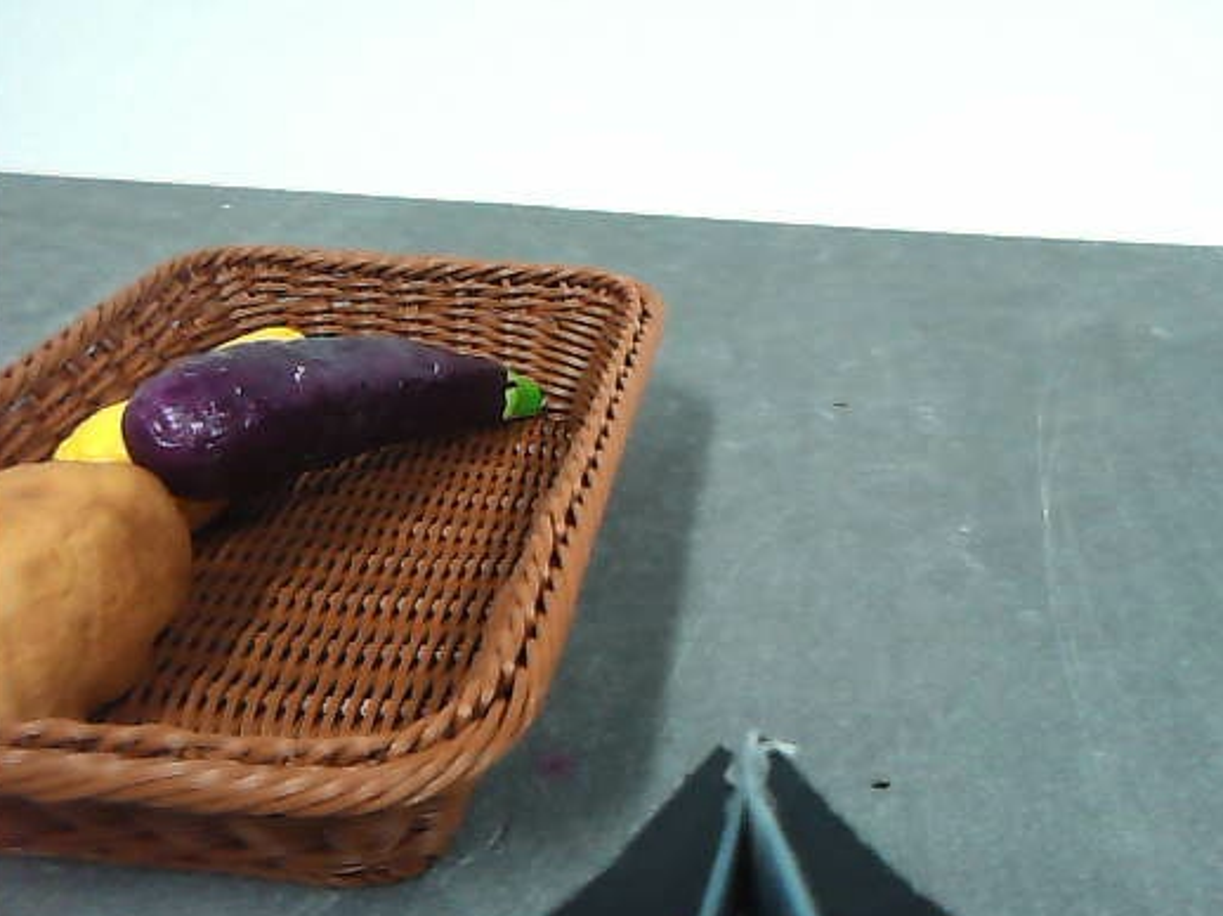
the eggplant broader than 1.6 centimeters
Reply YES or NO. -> YES
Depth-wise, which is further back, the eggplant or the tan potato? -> eggplant
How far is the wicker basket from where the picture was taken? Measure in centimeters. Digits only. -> 28.9
